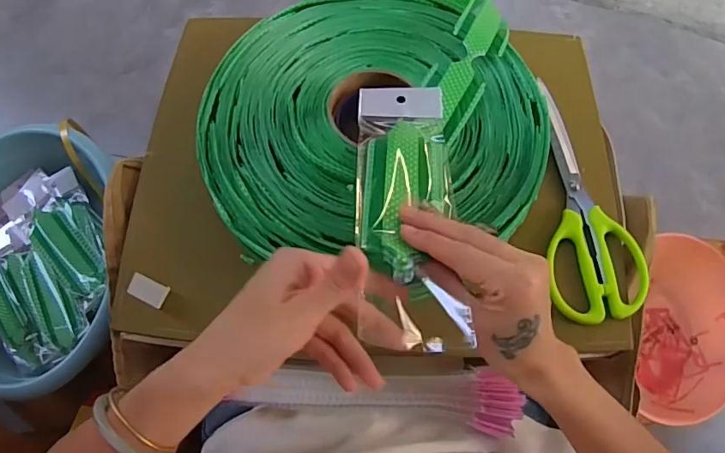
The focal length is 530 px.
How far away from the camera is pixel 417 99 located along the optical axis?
429 mm

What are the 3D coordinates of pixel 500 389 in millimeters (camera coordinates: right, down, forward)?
(108, 131, 396)

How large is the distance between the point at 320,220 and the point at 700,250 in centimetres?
54.4

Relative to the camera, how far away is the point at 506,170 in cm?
41.6

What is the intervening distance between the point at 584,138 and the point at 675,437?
774 millimetres

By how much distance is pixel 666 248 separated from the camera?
648mm

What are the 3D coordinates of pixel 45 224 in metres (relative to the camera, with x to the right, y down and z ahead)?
(-0.409, 0.004, 0.590)

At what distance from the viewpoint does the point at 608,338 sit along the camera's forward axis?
40.3 cm

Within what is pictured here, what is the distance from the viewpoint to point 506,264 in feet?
0.97

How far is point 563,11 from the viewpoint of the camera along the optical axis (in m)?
1.15

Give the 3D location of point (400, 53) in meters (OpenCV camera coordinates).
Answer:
(0.033, -0.155, 0.453)

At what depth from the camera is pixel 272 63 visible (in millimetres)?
450

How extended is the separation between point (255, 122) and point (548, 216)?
26.6 cm

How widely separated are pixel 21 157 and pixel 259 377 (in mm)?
581

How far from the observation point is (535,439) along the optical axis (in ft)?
1.35

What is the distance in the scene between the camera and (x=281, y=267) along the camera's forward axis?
29.7cm

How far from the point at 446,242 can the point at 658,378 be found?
504 millimetres

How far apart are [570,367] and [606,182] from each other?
217mm
